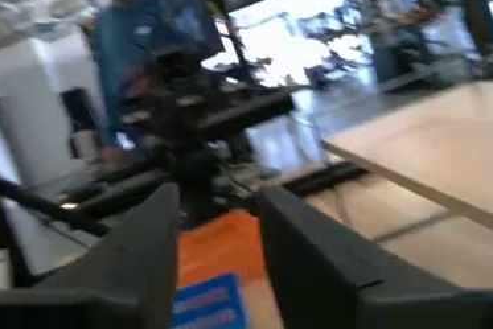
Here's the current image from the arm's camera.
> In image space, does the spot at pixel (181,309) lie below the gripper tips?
Yes
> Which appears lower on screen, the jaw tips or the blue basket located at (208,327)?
The blue basket located at (208,327)
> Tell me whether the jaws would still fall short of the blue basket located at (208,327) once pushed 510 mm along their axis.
No
